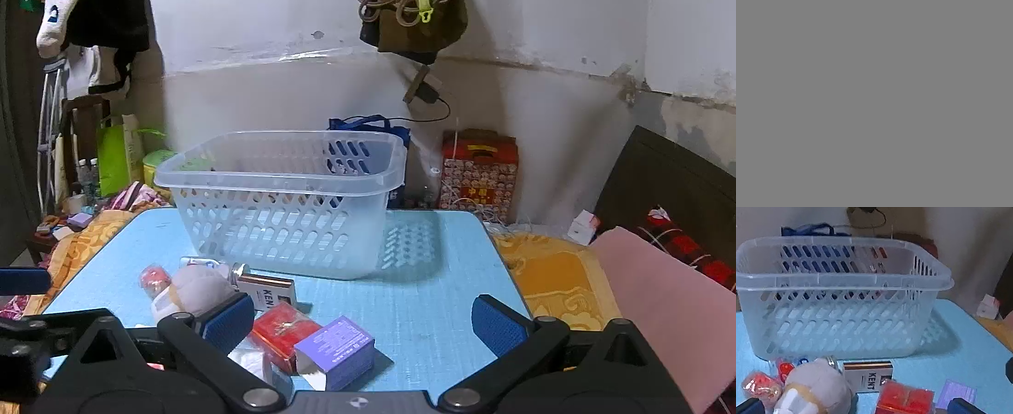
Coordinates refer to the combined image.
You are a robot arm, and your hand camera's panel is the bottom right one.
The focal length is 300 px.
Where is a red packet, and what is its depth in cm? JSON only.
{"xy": [905, 402], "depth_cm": 30.6}
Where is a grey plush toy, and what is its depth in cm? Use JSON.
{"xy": [815, 397], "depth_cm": 26.9}
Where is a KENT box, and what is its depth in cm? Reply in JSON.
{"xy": [867, 376], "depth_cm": 33.3}
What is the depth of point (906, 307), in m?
0.363
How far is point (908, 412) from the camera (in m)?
0.291
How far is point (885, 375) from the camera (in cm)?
33.6
